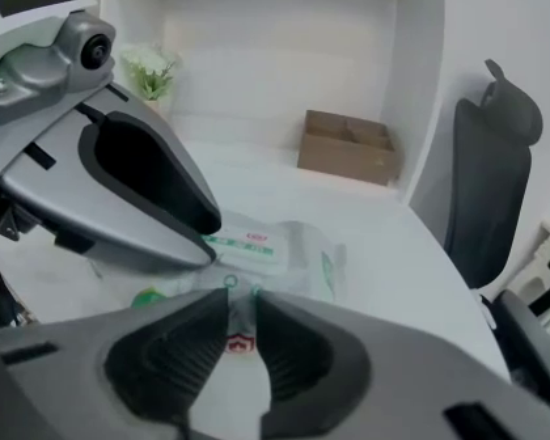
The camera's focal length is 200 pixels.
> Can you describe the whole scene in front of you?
I see a white table with a white and green plastic pack on it, close to grey and black gripper parts. Farther back are a brown box with compartments and a plant with white flowers. A black chair with a headrest stands to the right of the table.
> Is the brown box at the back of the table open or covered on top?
The brown box is open on top.
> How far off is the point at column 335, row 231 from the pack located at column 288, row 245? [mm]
138 millimetres
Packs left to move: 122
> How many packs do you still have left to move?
I still have 122 packs left to move.
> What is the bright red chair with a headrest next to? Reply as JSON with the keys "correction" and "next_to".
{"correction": "the chair with a headrest is black, not bright red", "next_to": "the white table"}
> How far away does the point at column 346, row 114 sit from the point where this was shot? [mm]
492 millimetres
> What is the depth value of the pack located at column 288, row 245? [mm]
147 millimetres
